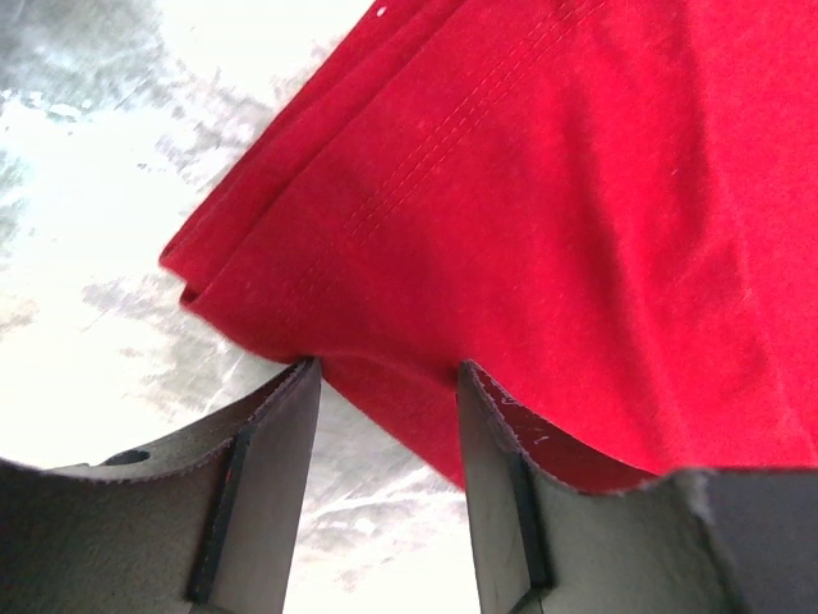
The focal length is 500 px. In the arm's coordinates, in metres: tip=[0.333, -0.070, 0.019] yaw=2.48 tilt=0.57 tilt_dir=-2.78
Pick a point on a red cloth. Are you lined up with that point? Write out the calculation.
Red cloth: at (560, 192)
Spot straight below the gripper: (381, 360)
Error right in the picture ≈ 0.055 m
Error up in the picture ≈ 0.049 m
Picture right, in the arm's axes = (cos(yaw), sin(yaw)) = (cos(2.48), sin(2.48)) = (-0.789, 0.614)
Picture up, in the arm's axes = (-sin(yaw), cos(yaw)) = (-0.614, -0.789)
Move = error right × picture right + error up × picture up = 0.055 × (-0.789, 0.614) + 0.049 × (-0.614, -0.789) = (-0.073, -0.005) m
New position = tip + move = (0.333, -0.070) + (-0.073, -0.005) = (0.260, -0.075) m
Length of the move = √((-0.073)² + (-0.005)²) = 0.073 m
Lined up (within 0.02 m)? 0.073 ≥ 0.02, so no
